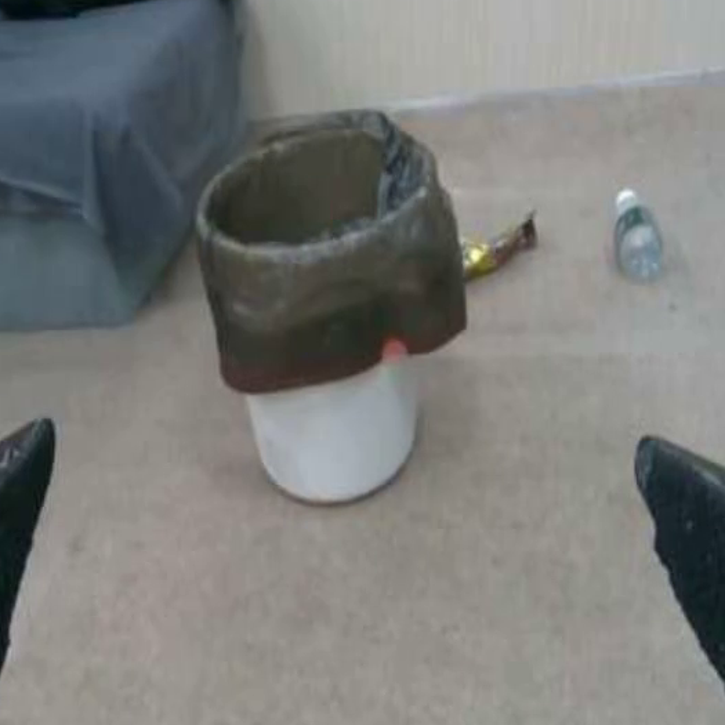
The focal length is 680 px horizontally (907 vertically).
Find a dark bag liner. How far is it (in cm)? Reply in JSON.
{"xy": [330, 249], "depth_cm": 63.2}
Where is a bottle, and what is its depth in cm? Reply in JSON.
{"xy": [638, 246], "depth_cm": 96.9}
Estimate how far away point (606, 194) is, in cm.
113.0
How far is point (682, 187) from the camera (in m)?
1.095
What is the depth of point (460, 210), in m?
1.191
